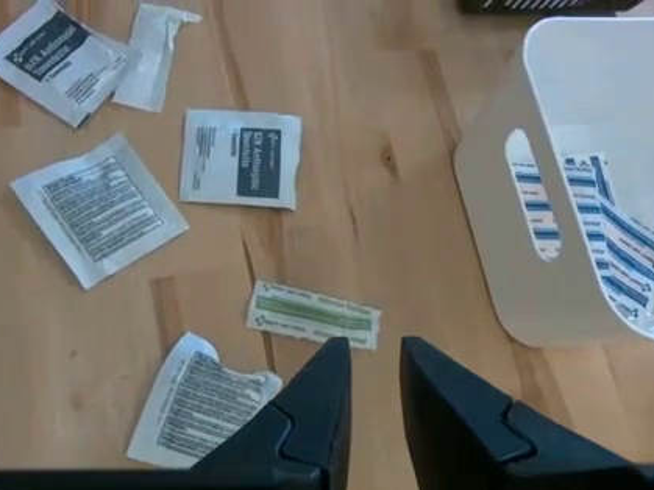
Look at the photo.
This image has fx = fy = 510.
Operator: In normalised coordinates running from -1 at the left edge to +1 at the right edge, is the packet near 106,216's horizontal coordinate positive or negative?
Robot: negative
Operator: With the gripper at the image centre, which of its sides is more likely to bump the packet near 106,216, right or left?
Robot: left
